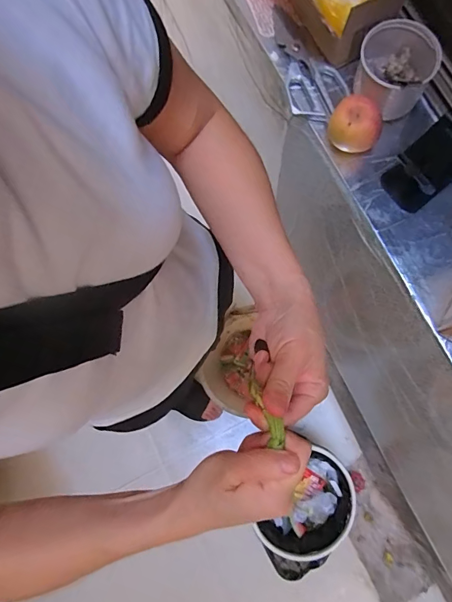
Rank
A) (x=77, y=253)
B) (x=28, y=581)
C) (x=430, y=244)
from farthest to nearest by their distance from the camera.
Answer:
1. (x=430, y=244)
2. (x=28, y=581)
3. (x=77, y=253)

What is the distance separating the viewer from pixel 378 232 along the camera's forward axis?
22.15 inches

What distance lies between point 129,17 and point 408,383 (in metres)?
0.661

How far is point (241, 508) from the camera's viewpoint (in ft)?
0.843

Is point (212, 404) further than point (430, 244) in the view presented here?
Yes

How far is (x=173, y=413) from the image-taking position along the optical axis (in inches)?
49.99

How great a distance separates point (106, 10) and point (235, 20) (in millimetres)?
571

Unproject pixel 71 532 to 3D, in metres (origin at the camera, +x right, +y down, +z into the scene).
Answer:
(-0.115, 0.175, 0.306)

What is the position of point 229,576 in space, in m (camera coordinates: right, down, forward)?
(0.018, 0.847, 1.198)

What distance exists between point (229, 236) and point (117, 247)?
11.8cm

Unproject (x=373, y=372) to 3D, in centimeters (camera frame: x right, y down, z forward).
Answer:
(32.2, 15.4, 82.3)

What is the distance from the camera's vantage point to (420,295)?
54.0cm

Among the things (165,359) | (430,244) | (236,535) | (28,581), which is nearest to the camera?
(28,581)

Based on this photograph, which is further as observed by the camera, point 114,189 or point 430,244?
point 430,244

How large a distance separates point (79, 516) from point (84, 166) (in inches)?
10.28

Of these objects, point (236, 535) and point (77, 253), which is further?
point (236, 535)

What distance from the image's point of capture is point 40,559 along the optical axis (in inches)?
11.99

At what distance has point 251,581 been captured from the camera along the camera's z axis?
1176 mm

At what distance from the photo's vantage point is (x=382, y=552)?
1.140 metres

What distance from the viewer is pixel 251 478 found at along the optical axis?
0.252 m

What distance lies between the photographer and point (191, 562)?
124.4 centimetres

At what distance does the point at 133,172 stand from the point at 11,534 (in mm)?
286

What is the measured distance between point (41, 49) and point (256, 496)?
0.886ft
